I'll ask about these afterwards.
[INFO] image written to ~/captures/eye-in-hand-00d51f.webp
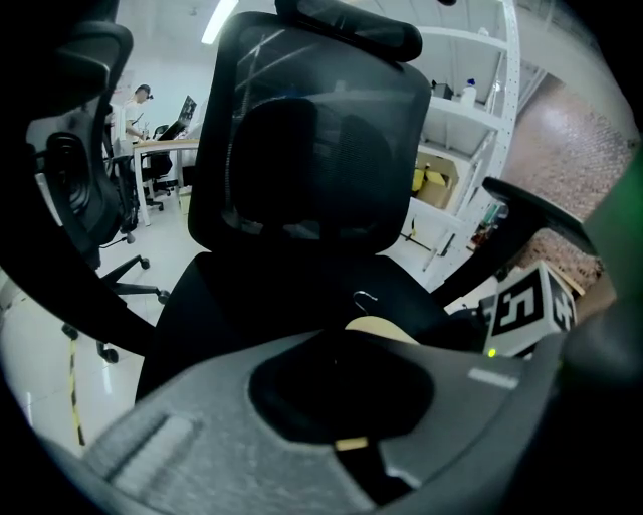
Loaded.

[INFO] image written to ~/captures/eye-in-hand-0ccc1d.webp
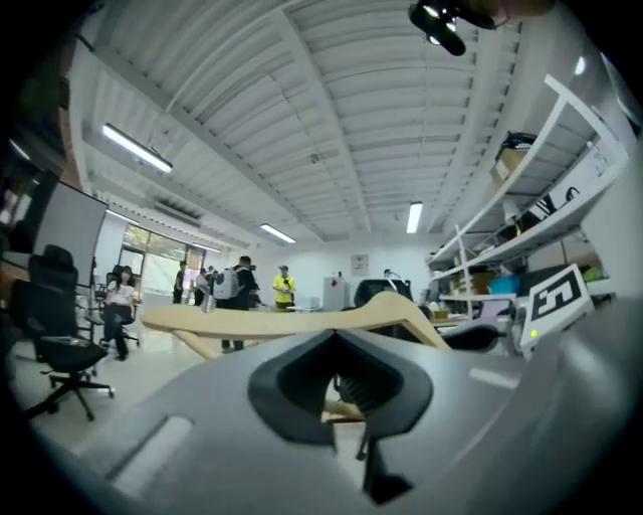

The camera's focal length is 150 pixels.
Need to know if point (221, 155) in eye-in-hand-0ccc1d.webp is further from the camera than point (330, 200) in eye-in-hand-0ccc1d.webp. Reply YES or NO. NO
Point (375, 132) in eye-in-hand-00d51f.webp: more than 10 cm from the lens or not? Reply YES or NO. YES
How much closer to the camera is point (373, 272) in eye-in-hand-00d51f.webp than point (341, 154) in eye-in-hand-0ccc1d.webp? 133 cm
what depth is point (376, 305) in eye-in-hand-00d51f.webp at 25 cm
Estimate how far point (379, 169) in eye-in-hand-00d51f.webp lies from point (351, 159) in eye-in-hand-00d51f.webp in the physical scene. 7 cm
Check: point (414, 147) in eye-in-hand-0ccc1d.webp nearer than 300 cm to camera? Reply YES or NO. YES
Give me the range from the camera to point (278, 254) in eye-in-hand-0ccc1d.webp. 473 cm
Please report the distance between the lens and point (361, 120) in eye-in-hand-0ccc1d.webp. 128 cm
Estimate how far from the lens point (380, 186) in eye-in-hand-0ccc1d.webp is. 230 cm
